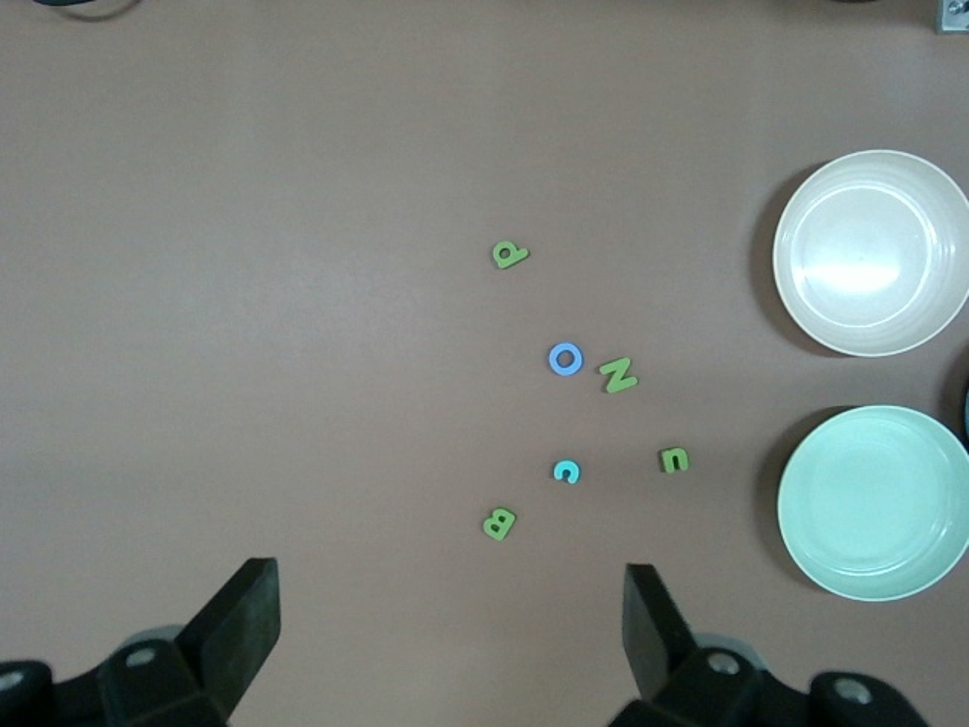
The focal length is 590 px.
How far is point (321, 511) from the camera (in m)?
0.609
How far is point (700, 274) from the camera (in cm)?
59.1
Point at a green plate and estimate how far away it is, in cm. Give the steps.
Location: (872, 500)
Endpoints: (873, 406), (873, 600)
Span in pixels = 600 - 406 = 194 px
Physical span ~ 19.7 cm
Depth = focal length * physical span / span in pixels = 590 * 19.7 / 194 = 59.9 cm
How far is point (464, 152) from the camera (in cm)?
58.7
